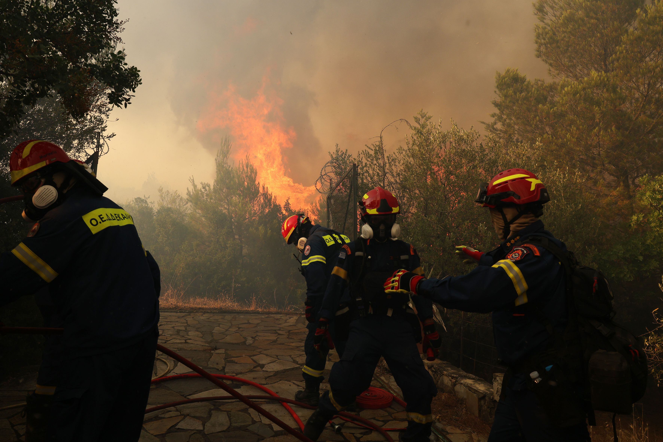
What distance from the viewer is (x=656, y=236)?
10844mm

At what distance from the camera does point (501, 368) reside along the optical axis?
343 inches

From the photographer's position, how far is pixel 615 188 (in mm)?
15547

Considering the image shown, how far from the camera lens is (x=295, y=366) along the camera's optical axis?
20.4 ft

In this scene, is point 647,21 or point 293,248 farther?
point 293,248

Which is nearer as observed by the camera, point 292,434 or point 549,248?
point 549,248

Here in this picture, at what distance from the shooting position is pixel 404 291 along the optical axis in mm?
2693

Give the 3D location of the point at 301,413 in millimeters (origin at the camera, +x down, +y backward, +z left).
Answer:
(2260, -4371, 352)

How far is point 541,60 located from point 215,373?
22459 millimetres

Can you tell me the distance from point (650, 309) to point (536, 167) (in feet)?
19.1

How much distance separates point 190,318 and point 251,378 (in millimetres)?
4914

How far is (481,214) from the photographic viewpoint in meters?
9.70

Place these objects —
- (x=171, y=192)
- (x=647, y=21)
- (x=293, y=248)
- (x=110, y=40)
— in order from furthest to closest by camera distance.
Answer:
(x=171, y=192) → (x=293, y=248) → (x=647, y=21) → (x=110, y=40)

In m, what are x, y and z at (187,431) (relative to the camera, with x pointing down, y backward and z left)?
(2.14, -3.77, 1.46)

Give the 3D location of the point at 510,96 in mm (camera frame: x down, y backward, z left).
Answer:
(-6523, -19422, -9361)

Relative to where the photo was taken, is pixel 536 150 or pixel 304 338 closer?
pixel 304 338

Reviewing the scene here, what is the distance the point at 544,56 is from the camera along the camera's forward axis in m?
19.4

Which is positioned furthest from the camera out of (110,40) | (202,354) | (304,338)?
(304,338)

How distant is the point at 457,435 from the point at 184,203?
134 feet

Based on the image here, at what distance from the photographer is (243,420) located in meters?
4.11

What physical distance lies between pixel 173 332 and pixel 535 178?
7.65m

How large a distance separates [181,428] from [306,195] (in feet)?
139

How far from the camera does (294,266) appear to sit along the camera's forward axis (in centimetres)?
2600
